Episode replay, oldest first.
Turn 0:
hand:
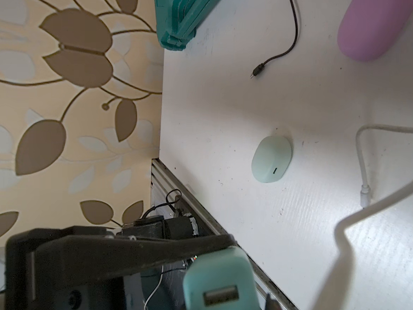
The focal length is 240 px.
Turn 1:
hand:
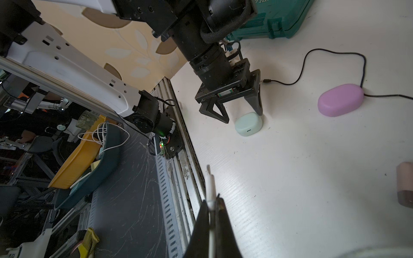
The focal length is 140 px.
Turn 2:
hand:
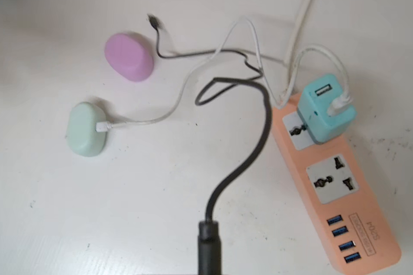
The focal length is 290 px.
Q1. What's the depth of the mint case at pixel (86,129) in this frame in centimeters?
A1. Around 34 centimeters.

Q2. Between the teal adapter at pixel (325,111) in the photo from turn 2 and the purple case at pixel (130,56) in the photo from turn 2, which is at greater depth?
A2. The purple case.

